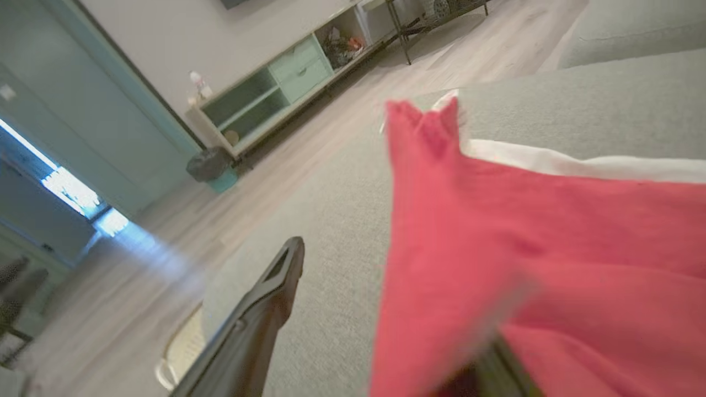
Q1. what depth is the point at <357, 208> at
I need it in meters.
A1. around 0.283 meters

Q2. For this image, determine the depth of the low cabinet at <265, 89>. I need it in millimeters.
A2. around 1965 millimeters

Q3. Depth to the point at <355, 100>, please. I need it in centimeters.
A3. around 187.3 centimeters

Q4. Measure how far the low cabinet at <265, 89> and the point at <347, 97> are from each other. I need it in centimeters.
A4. around 59.7 centimeters

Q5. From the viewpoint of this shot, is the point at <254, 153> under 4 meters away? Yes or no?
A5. yes

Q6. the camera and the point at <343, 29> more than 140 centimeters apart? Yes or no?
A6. yes

